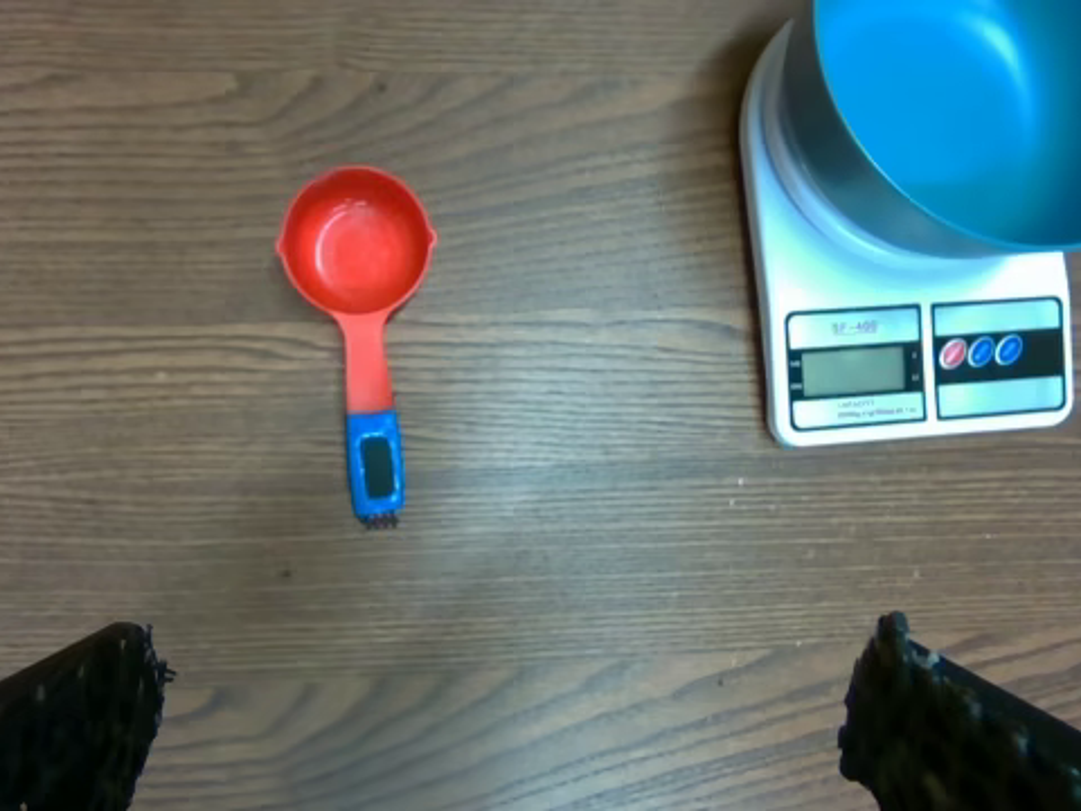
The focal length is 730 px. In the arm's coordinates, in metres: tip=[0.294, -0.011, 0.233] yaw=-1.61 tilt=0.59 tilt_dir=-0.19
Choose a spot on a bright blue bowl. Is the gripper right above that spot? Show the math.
Bright blue bowl: pixel (1005, 122)
Spot straight below the gripper: (458, 547)
Offset right in the image: about 0.249 m
Offset up in the image: about 0.199 m
Image right, in the arm's axes = (cos(yaw), sin(yaw)) = (cos(-1.61), sin(-1.61)) = (-0.039, -0.999)
Image up, in the arm's axes = (-sin(yaw), cos(yaw)) = (0.999, -0.039)
Move = offset right * image right + offset up * image up = 0.249 * (-0.039, -0.999) + 0.199 * (0.999, -0.039) = (0.189, -0.257) m
New position = tip + move = (0.294, -0.011) + (0.189, -0.257) = (0.483, -0.268) m
Length of the move = sqrt(0.189^2 + (-0.257)^2) = 0.319 m
Lined up (within 0.02 m)? 0.319 >= 0.02, so no
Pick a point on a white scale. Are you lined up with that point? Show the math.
White scale: pixel (915, 341)
Spot straight below the gripper: (458, 547)
Offset right in the image: about 0.212 m
Offset up in the image: about 0.097 m
Image right, in the arm's axes = (cos(yaw), sin(yaw)) = (cos(-1.61), sin(-1.61)) = (-0.039, -0.999)
Image up, in the arm's axes = (-sin(yaw), cos(yaw)) = (0.999, -0.039)
Move = offset right * image right + offset up * image up = 0.212 * (-0.039, -0.999) + 0.097 * (0.999, -0.039) = (0.089, -0.216) m
New position = tip + move = (0.294, -0.011) + (0.089, -0.216) = (0.383, -0.227) m
Length of the move = sqrt(0.089^2 + (-0.216)^2) = 0.234 m
Lined up (within 0.02 m)? 0.234 >= 0.02, so no
